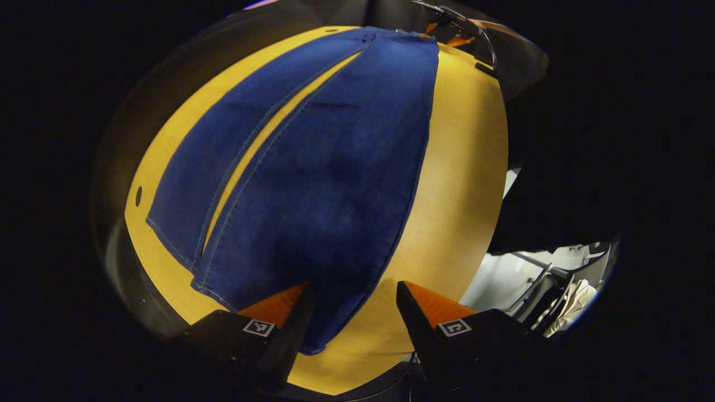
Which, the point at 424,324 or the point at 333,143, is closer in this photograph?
the point at 424,324

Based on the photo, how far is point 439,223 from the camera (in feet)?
0.524

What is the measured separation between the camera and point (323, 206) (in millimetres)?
153

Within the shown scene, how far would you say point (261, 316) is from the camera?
0.074m

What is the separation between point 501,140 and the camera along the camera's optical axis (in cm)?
17.3

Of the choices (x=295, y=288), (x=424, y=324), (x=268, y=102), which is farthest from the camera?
(x=268, y=102)

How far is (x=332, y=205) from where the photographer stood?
0.153 metres

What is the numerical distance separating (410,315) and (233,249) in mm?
170

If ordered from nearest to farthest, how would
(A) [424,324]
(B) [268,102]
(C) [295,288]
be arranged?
(A) [424,324] → (C) [295,288] → (B) [268,102]

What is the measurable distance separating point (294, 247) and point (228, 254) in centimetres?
7.8

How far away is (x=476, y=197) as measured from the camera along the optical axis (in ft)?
0.538

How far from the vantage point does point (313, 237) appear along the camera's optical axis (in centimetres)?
14.8

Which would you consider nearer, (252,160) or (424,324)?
(424,324)

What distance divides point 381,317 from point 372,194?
0.142m

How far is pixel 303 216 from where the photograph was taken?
150 mm

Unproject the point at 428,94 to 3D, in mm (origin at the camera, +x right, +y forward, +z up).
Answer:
(93, 178, 163)

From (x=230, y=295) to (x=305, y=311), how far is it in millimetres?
107

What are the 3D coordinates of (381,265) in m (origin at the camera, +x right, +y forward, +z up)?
(0.022, 0.151, -0.062)

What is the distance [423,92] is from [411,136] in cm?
8.9

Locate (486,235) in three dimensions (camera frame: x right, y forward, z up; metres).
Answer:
(0.145, 0.160, -0.039)

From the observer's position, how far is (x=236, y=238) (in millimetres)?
144

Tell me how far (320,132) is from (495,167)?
0.685 feet
